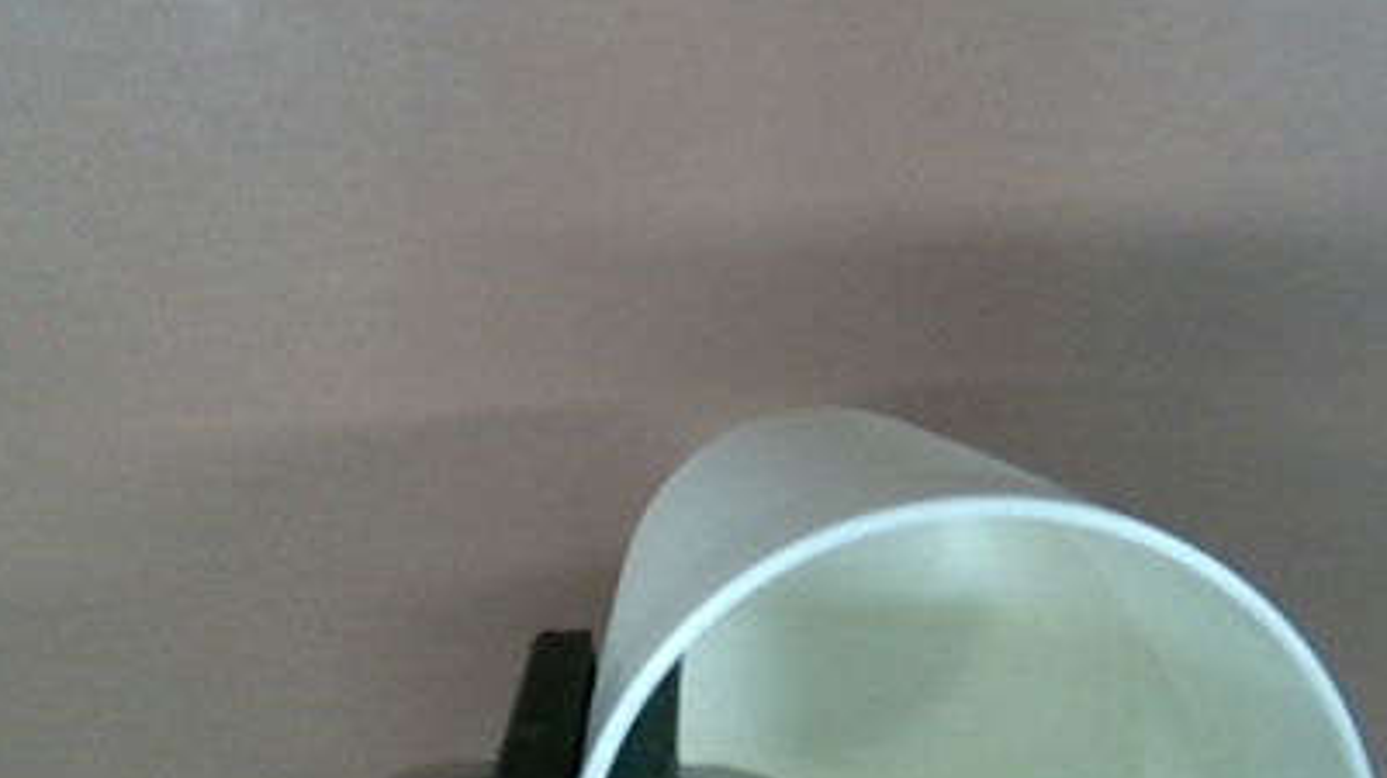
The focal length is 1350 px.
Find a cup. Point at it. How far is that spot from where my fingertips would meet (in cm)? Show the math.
Where the fingertips would meet: pixel (601, 760), depth ≈ 16.4 cm
Cup: pixel (907, 627), depth ≈ 19.8 cm
Ahead = object depth - fingertip depth = 19.8 - 16.4 = 3.4 cm
Right of the fingertips ≈ 4.3 cm
Down from the fingertips ≈ -0.7 cm
Total distance = sqrt(ahead^2 + right^2 + down^2) = sqrt(3.4^2 + 4.3^2 + (-0.7)^2) = 5.5 cm
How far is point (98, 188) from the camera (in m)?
0.24
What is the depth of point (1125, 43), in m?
0.25
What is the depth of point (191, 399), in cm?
24.4
